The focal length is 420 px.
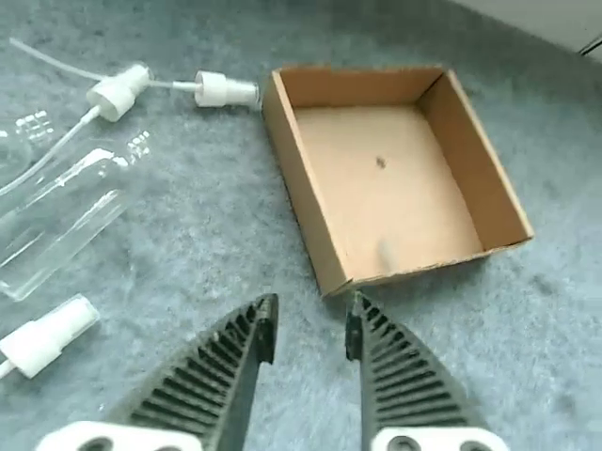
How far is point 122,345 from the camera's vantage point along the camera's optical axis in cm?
22.7

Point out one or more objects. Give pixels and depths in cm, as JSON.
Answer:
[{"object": "cardboard box", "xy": [376, 179], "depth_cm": 32.4}]

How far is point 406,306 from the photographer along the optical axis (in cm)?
29.4

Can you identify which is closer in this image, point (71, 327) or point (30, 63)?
point (71, 327)

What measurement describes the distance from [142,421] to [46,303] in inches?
7.05

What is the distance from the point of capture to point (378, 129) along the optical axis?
0.345 metres

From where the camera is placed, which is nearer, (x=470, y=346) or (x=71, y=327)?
(x=71, y=327)

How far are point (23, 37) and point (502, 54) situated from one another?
1.414 ft

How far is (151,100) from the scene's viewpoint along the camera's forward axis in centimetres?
28.9

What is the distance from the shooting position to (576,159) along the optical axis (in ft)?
1.380

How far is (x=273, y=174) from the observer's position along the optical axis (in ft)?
0.974

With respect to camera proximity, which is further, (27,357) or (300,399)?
(300,399)

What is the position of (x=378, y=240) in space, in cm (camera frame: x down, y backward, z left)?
(1.0, -30.3, -4.8)

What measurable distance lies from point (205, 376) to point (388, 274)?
6.77 inches

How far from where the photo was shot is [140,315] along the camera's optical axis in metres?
0.235

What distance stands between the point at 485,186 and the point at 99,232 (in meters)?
0.270

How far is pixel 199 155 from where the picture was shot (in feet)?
0.931

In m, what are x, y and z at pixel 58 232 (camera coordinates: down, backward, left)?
(0.004, -0.237, 0.141)
